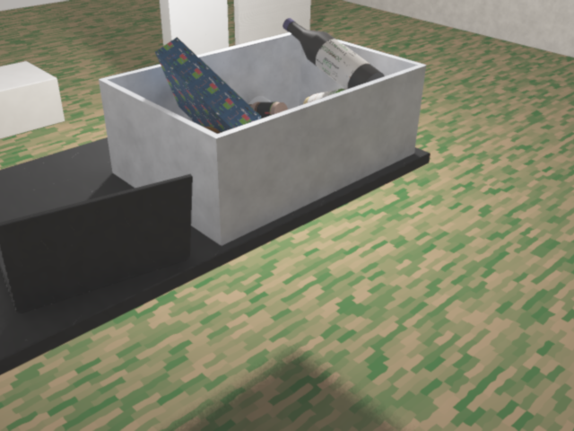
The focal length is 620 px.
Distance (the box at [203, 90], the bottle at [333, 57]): 0.35 m
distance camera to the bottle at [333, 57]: 1.39 m
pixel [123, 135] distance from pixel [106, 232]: 0.39 m
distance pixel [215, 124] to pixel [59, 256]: 0.43 m
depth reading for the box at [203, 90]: 1.20 m
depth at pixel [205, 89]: 1.20 m
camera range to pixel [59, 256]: 0.95 m
